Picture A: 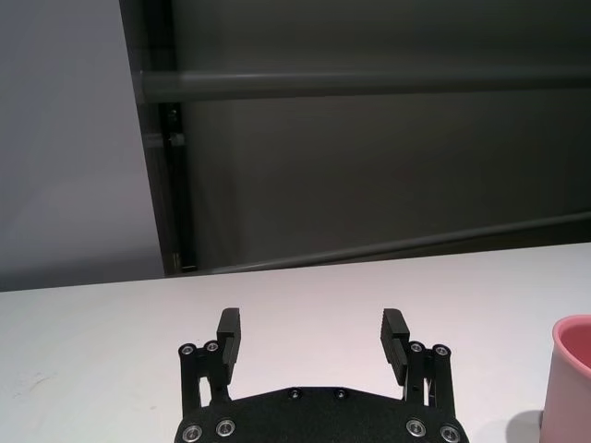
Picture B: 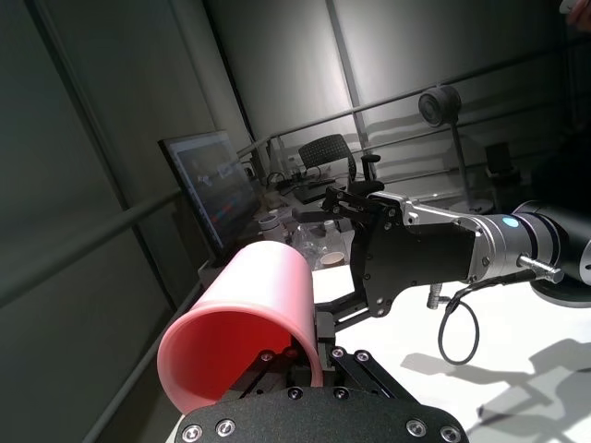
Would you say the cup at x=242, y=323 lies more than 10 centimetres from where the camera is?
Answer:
yes
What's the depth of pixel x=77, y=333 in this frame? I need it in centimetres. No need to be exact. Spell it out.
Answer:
ninety-nine centimetres
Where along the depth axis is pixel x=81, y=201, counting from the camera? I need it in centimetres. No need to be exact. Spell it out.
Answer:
one hundred fourteen centimetres
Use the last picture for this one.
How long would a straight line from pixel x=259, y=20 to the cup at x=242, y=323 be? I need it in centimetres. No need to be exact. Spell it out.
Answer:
three hundred seventy-one centimetres
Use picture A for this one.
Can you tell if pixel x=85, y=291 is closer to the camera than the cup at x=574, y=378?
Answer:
no
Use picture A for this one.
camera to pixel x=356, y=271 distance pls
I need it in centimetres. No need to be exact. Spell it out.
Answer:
forty-five centimetres
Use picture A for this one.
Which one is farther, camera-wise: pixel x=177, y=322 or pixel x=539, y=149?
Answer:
pixel x=539, y=149
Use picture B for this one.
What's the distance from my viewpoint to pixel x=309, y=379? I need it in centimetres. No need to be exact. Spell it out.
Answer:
fourteen centimetres
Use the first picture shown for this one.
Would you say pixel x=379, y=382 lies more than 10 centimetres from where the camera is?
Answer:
yes
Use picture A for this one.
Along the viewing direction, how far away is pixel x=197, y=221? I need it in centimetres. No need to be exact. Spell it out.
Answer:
eighty-nine centimetres
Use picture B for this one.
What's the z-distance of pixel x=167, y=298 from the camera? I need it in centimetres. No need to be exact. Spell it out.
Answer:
one hundred forty-six centimetres
